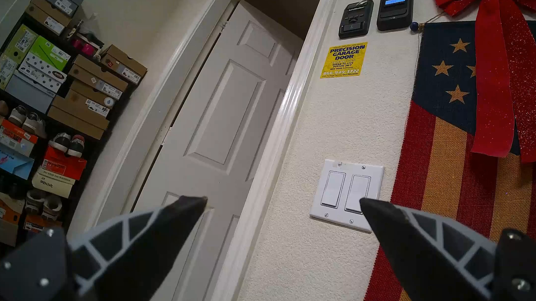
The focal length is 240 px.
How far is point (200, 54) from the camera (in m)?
1.285
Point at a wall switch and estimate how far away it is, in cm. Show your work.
Position in the image: (345, 194)
Endpoints: (339, 225), (354, 163)
Apparent span = sqrt((354 - 339)**2 + (225 - 163)**2) = 64 px
Actual span ~ 11.2 cm
Distance from the camera = focal length * actual span / apparent span = 240 * 11.2 / 64 = 42.0 cm
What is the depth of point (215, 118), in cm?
125.4
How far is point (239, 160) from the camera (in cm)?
129.5
